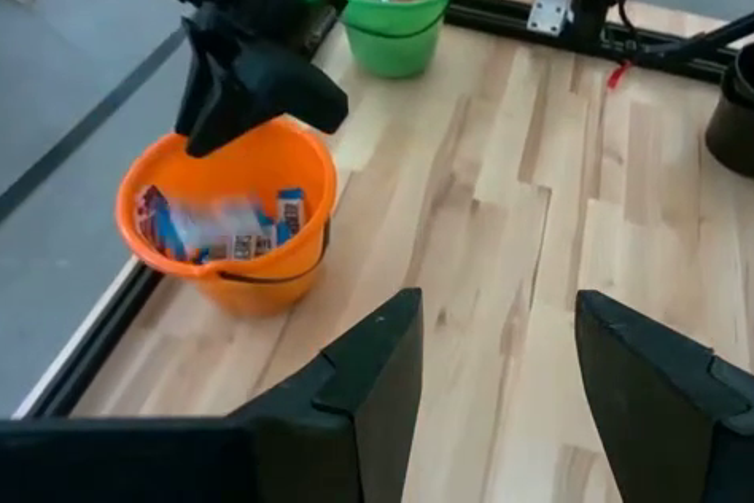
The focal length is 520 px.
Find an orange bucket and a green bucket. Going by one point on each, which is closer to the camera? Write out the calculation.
Orange bucket: pixel (275, 159), depth ≈ 49.2 cm
Green bucket: pixel (392, 27), depth ≈ 61.6 cm
Depths: 49.2 < 61.6
Answer: orange bucket
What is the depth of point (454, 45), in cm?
77.5
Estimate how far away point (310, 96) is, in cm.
29.3
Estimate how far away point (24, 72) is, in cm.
187.6
